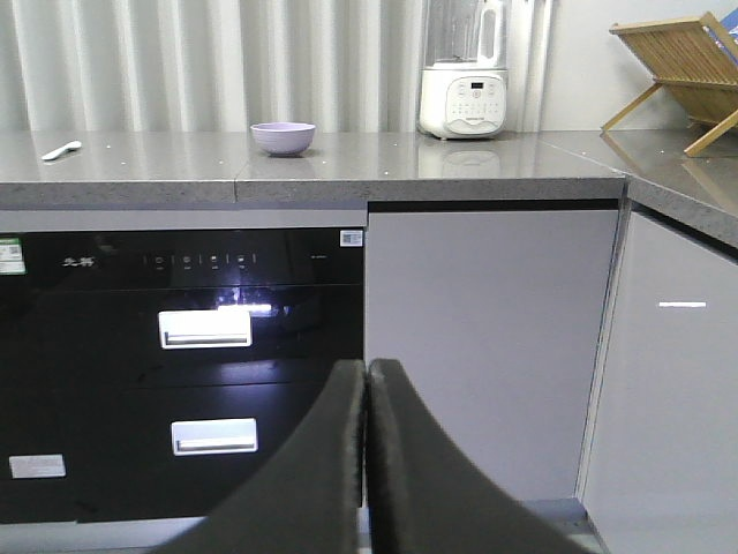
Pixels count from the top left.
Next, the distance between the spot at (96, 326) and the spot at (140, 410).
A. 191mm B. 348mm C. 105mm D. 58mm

A

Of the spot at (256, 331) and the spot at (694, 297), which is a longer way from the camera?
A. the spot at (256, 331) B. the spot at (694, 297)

A

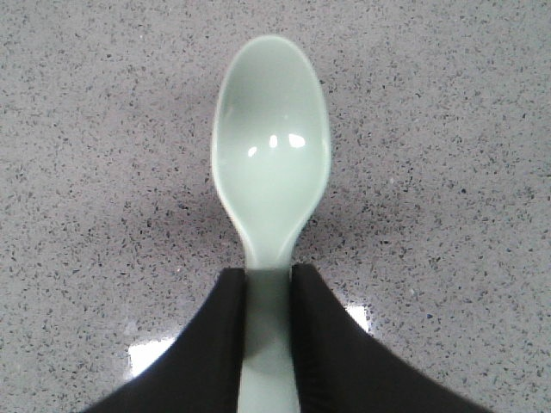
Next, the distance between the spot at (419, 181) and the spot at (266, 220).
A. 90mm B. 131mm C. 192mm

C

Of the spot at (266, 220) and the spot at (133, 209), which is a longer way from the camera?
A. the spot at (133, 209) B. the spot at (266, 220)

A

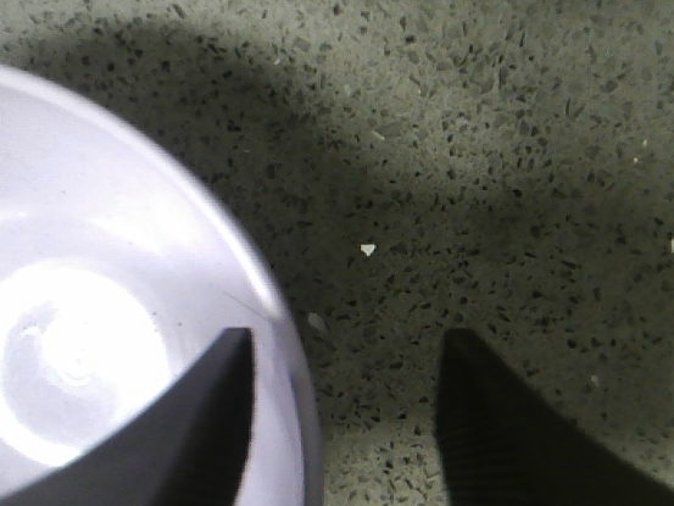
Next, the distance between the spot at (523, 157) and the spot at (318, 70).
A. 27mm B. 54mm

B

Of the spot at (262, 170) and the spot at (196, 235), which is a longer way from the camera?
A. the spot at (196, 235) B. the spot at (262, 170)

B

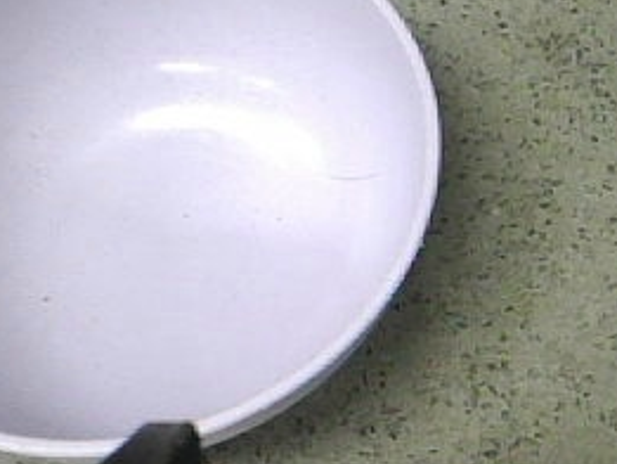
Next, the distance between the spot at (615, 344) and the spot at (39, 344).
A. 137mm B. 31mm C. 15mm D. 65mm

A

